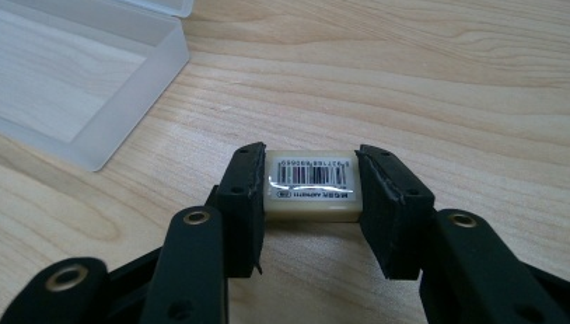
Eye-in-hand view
(1) For the log: distance between the surface at [198, 135] and the small white eraser located at [313, 197], in centimetres? Leave out the unit.
Solution: 6.0
(2) So which is further, the small white eraser located at [313, 197] or the surface at [469, 153]?
Solution: surface at [469, 153]
(3) In terms of distance from the camera, does the surface at [198, 135] exceed the surface at [6, 34]? True or false?
Solution: False
(4) At what distance from the camera does the surface at [472, 230] appear, in centimetres? Leave out the unit.
Solution: 6.6
(5) How far back from the lens is the surface at [489, 206], in centimetres? Leave out the unit.
Solution: 11.1
(6) For this image, determine the depth of the surface at [217, 79]. I need it in centimetres. Leave out the unit.
Solution: 13.9
(7) Quick sanity check: the surface at [11, 215] more than 5.9 centimetres out from the camera? True or false?
Solution: True
